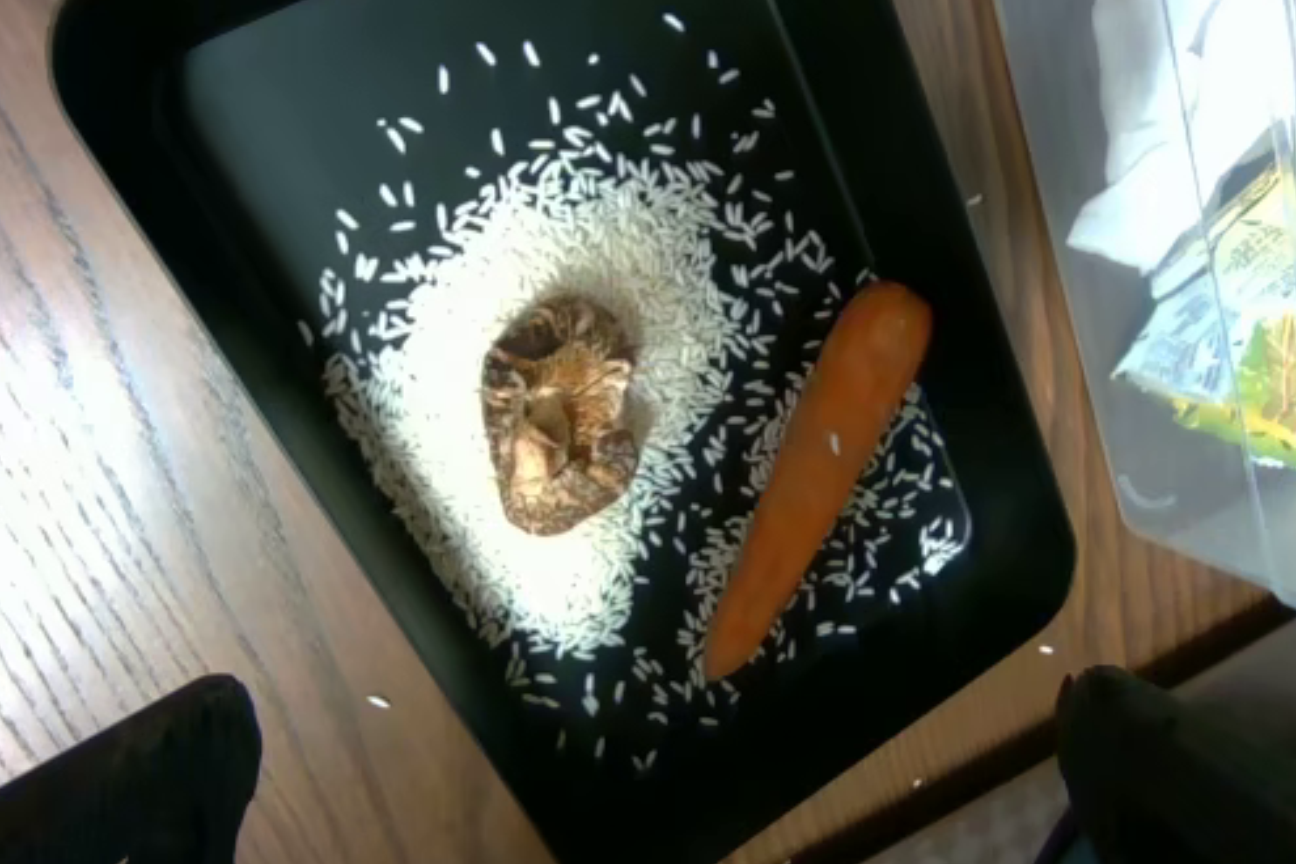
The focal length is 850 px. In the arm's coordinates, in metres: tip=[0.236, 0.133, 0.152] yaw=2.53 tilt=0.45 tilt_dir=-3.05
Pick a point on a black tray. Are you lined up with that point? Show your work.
Black tray: at (640, 828)
Spot straight below the gripper: (465, 443)
Offset right in the picture ~ 0.050 m
Offset up in the picture ~ -0.129 m
Picture right, in the arm's axes = (cos(yaw), sin(yaw)) = (cos(2.53), sin(2.53)) = (-0.819, 0.574)
Picture up, in the arm's axes = (-sin(yaw), cos(yaw)) = (-0.574, -0.819)
Move = offset right * picture right + offset up * picture up = 0.050 * (-0.819, 0.574) + (-0.129) * (-0.574, -0.819) = (0.033, 0.134) m
Goal = tip + move = (0.236, 0.133) + (0.033, 0.134) = (0.269, 0.267) m
Distance to move = sqrt(0.033**2 + 0.134**2) = 0.138 m
Lined up (within 0.02 m)? 0.138 >= 0.02, so no
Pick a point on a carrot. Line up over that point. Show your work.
Carrot: at (878, 339)
Spot straight below the gripper: (465, 443)
Offset right in the picture ~ 0.116 m
Offset up in the picture ~ 0.029 m
Picture right, in the arm's axes = (cos(yaw), sin(yaw)) = (cos(2.53), sin(2.53)) = (-0.819, 0.574)
Picture up, in the arm's axes = (-sin(yaw), cos(yaw)) = (-0.574, -0.819)
Move = offset right * picture right + offset up * picture up = 0.116 * (-0.819, 0.574) + 0.029 * (-0.574, -0.819) = (-0.112, 0.043) m
Goal = tip + move = (0.236, 0.133) + (-0.112, 0.043) = (0.124, 0.176) m
Distance to move = sqrt((-0.112)**2 + 0.043**2) = 0.120 m
Already lined up (within 0.02 m)? 0.120 >= 0.02, so no
